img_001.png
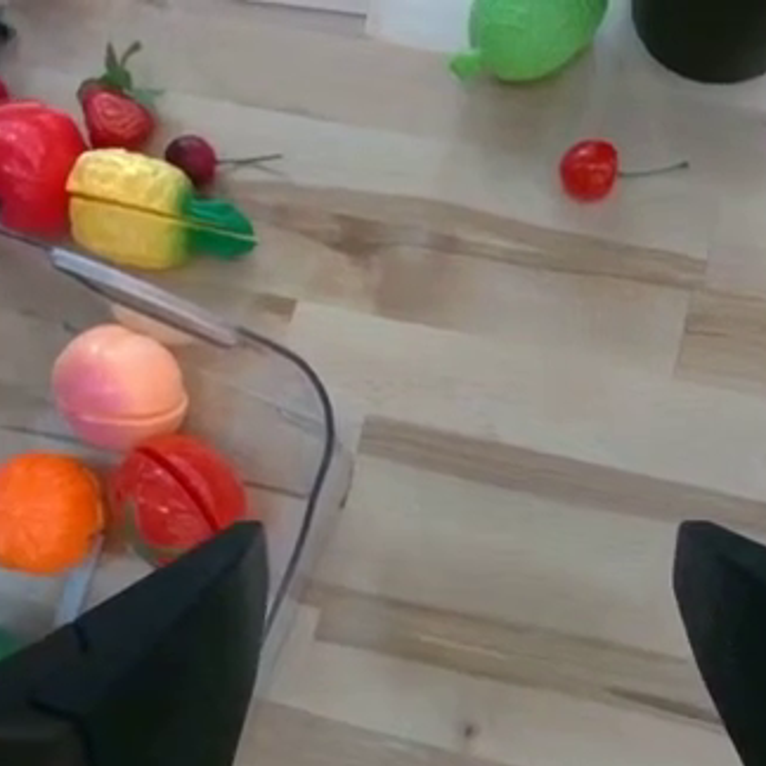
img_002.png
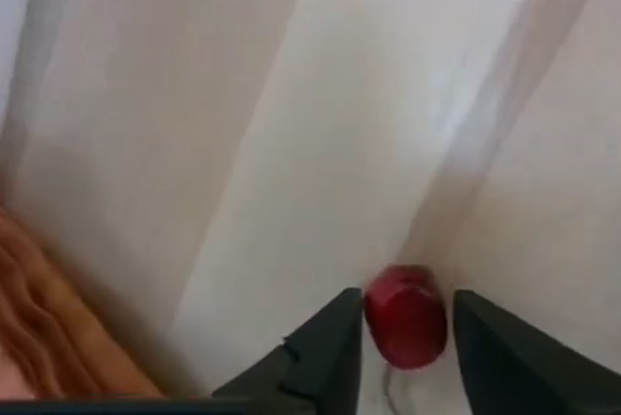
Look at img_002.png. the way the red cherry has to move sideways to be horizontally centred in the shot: left.
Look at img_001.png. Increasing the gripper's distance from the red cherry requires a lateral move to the left.
